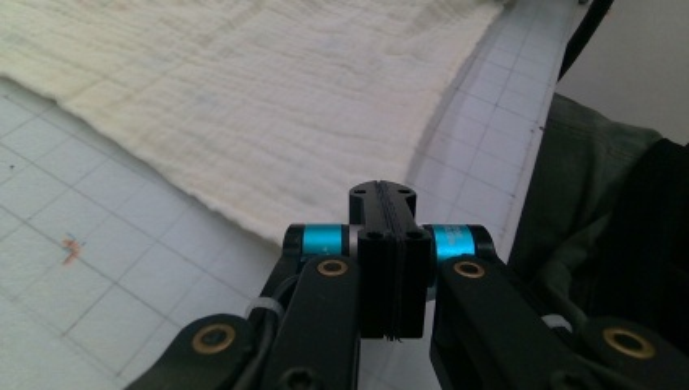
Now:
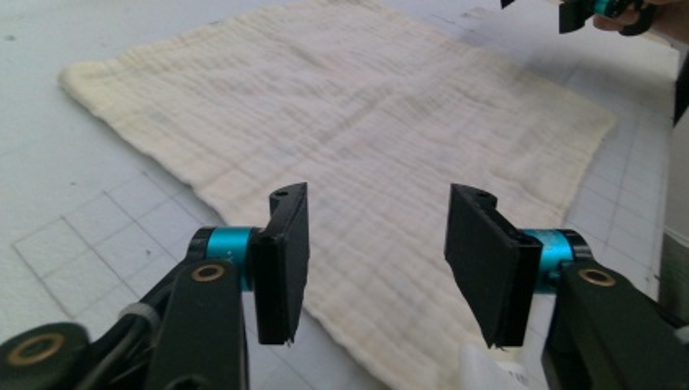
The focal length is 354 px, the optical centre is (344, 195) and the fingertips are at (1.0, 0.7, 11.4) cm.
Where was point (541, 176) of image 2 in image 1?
[435, 45]
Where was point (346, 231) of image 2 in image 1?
[226, 118]
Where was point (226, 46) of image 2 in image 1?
out of view
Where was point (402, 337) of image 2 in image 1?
[280, 190]
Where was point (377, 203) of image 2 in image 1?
[260, 92]
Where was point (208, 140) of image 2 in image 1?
[75, 56]
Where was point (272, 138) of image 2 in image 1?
[148, 48]
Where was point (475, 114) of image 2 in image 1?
[370, 2]
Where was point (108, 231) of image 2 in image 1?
out of view
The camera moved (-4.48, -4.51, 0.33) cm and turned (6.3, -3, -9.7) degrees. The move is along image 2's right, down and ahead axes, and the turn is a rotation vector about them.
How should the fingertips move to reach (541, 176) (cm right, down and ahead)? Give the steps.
Match in image 1: (435, 45)
Lens distortion: small
Without the rotation = (435, 45) rotated by (-6.3, 3, 9.7) degrees = (472, 105)
Disparity in y = 105 - 176 = -71 px
Pixels from centre = 105 - 195 = -90 px
Depth = (focal length × move down - pixels from centre × move ahead) / disparity = (354 × (-4.51) - (-90) × 0.33) / (-71) = (-1596.54 - (-29.7)) / (-71) = -1566.84 / (-71) = 22.1 cm
Right of the camera = (x - centre x) × depth / focal length = (541 - 344) × 22.1 / 354 = 12.3 cm
Down from the camera = (y - centre y) × depth / focal length = (176 - 195) × 22.1 / 354 = -1.2 cm
Offset = (right, down, depth) - fingertips = (12.3, -1.2, 22.1) - (1.0, 0.7, 11.4) = (11.3, -1.9, 10.7) cm
If I closed now, would that point be between the fingertips? no
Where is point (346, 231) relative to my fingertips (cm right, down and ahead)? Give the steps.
Match in image 1: (226, 118)
Lens distortion: small
Without the rotation = (226, 118) rotated by (-6.3, 3, 9.7) degrees = (259, 142)
Disparity in y = 142 - 231 = -89 px
Pixels from centre = 142 - 195 = -53 px
Depth = (focal length × move down - pixels from centre × move ahead) / disparity = (354 × (-4.51) - (-53) × 0.33) / (-89) = (-1596.54 - (-17.49)) / (-89) = -1579.05 / (-89) = 17.7 cm
Right of the camera = (x - centre x) × depth / focal length = (346 - 344) × 17.7 / 354 = 0.1 cm
Down from the camera = (y - centre y) × depth / focal length = (231 - 195) × 17.7 / 354 = 1.8 cm
Offset = (right, down, depth) - fingertips = (0.1, 1.8, 17.7) - (1.0, 0.7, 11.4) = (-0.9, 1.1, 6.3) cm
If I closed now, would that point be between the fingertips? no
